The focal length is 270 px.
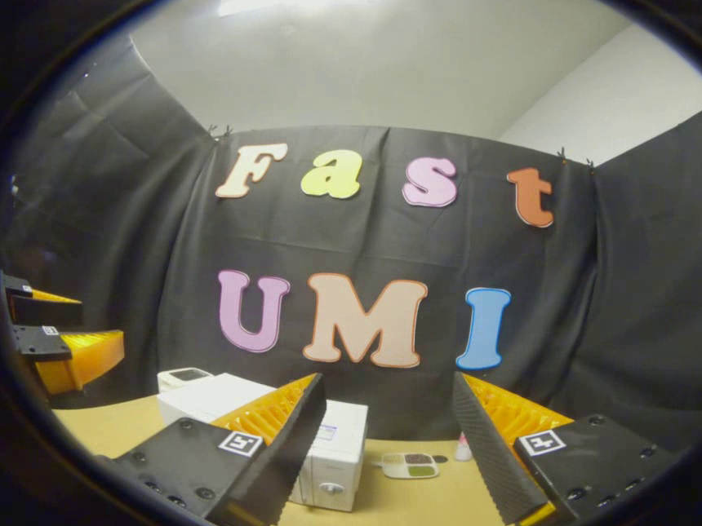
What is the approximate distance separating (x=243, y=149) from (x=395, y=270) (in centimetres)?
87.1

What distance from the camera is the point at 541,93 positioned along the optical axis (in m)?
1.06

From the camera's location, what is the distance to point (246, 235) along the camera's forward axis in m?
0.88

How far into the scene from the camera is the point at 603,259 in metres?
0.59

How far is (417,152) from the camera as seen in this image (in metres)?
0.88

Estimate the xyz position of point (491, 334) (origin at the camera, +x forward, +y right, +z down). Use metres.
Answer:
(0.706, 0.437, 0.261)

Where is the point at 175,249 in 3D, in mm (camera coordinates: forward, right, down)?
(882, -720, -60)

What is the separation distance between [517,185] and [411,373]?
844mm

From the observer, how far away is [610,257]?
558 mm

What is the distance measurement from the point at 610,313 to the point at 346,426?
0.88 m

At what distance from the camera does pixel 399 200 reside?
844 millimetres

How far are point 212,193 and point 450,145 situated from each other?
98.1 centimetres

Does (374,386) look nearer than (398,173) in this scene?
Yes

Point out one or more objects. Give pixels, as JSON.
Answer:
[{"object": "small tray", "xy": [410, 465]}]

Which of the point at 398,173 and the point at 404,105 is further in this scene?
the point at 404,105

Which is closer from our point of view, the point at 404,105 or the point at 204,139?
the point at 204,139

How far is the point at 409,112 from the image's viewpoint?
1786 millimetres

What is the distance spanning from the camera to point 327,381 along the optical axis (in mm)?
740
